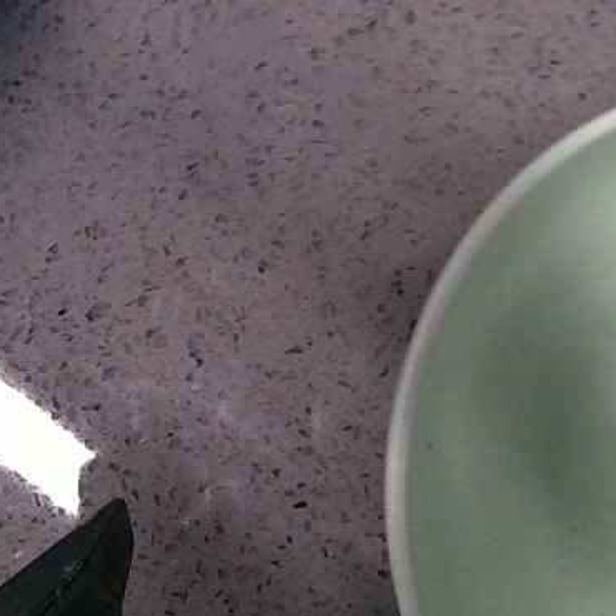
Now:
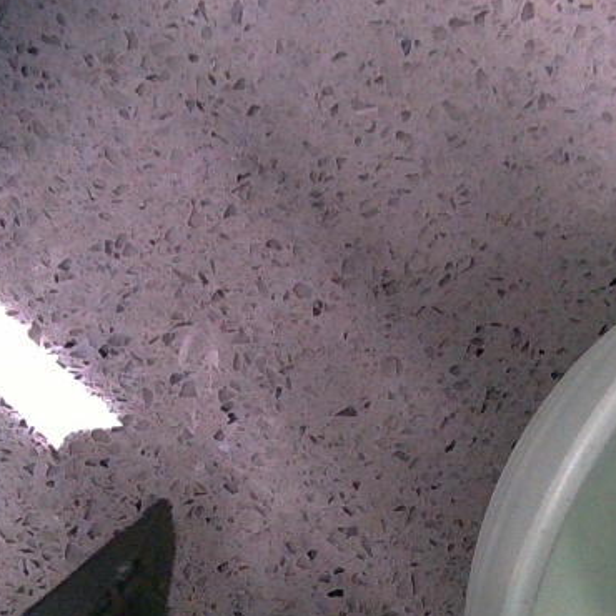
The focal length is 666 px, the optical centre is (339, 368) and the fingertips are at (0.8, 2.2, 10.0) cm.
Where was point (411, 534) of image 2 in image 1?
[359, 449]
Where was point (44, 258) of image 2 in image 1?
[36, 245]
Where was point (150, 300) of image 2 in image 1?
[125, 271]
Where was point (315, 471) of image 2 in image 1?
[272, 402]
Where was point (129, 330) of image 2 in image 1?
[109, 297]
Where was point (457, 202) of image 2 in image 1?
[368, 172]
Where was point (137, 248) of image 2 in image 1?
[110, 231]
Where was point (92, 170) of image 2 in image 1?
[70, 172]
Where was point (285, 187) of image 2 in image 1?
[226, 172]
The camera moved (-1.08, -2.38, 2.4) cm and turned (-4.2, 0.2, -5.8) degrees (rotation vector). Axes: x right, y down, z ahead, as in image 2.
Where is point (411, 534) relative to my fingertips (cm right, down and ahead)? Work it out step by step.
Match in image 1: (359, 449)
Lens distortion: small
Corrected for the turn = (359, 449) rotated by (4.2, -0.2, 5.8) degrees = (351, 401)
Parallax in y = 401 - 534 = -133 px
Pixels from centre = 401 - 368 = 33 px
Depth = (focal length * move down - pixels from centre * move ahead) / parallax = (666 * (-2.38) - 33 * 2.4) / (-133) = (-1585.08 - 79.2) / (-133) = -1664.28 / (-133) = 12.5 cm
Right of the camera = (x - centre x) * depth / focal length = (411 - 339) * 12.5 / 666 = 1.4 cm
Down from the camera = (y - centre y) * depth / focal length = (534 - 368) * 12.5 / 666 = 3.1 cm
From the fingertips = (right, down, depth) - fingertips = (1.4, 3.1, 12.5) - (0.8, 2.2, 10.0) = (0.6, 0.9, 2.5) cm
Between the fingers? no
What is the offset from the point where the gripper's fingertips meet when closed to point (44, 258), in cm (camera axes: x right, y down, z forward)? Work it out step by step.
Match in image 1: (36, 245)
Lens distortion: small
Corrected for the turn = (36, 245) rotated by (4.2, -0.2, 5.8) degrees = (44, 163)
Parallax in y = 163 - 258 = -95 px
Pixels from centre = 163 - 368 = -205 px
Depth = (focal length * move down - pixels from centre * move ahead) / parallax = (666 * (-2.38) - (-205) * 2.4) / (-95) = (-1585.08 - (-492)) / (-95) = -1093.08 / (-95) = 11.5 cm
Right of the camera = (x - centre x) * depth / focal length = (44 - 339) * 11.5 / 666 = -5.1 cm
Down from the camera = (y - centre y) * depth / focal length = (258 - 368) * 11.5 / 666 = -1.9 cm
From the fingertips = (right, down, depth) - fingertips = (-5.1, -1.9, 11.5) - (0.8, 2.2, 10.0) = (-5.9, -4.1, 1.5) cm
Between the fingers? no
